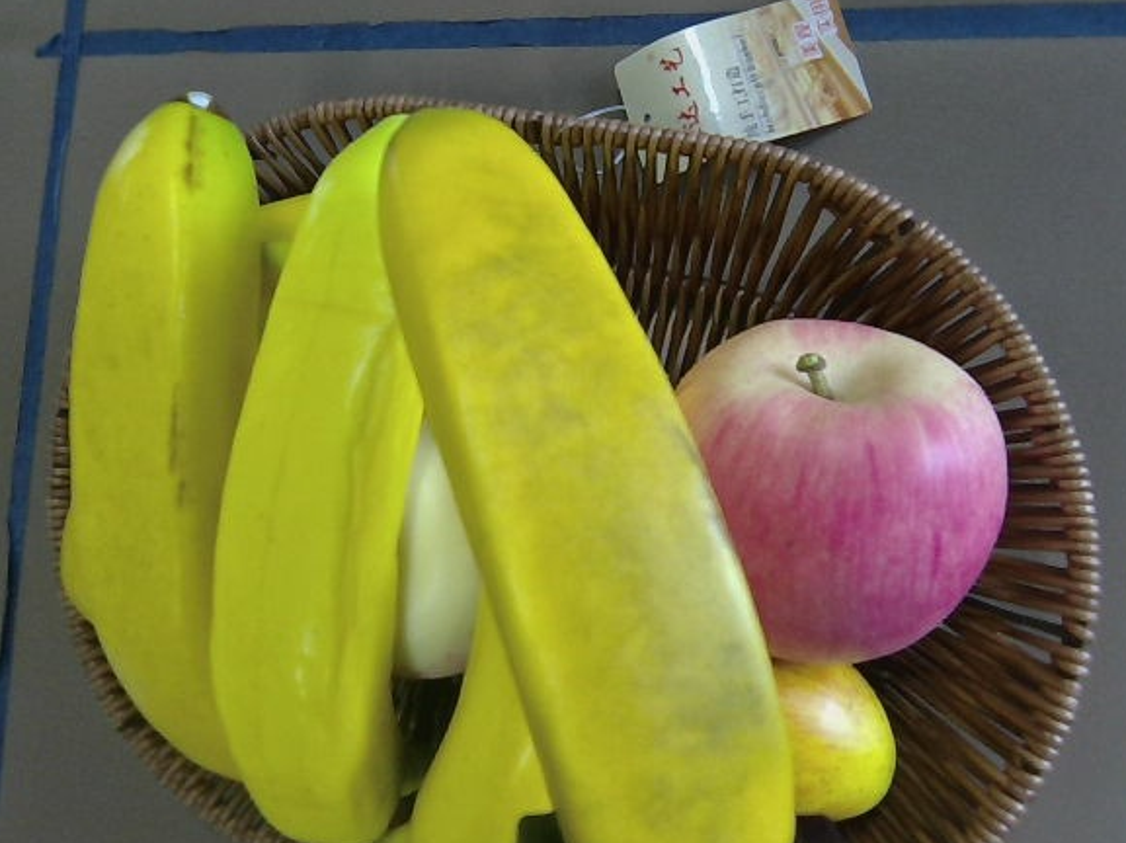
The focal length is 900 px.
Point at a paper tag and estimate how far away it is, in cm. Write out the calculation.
Position in the image: (771, 71)
Endpoints: (627, 112), (851, 49)
Size in pixels = √((851 − 627)² + (112 − 49)²) = 233 px
Real size ≈ 8.1 cm
Distance = focal length × real size ÷ size in pixels = 900 × 8.1 ÷ 233 = 31.3 cm
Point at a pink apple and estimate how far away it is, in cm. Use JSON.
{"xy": [861, 494], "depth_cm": 20.2}
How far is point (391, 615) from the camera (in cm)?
15.4
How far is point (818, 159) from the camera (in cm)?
31.4
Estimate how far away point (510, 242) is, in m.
0.132
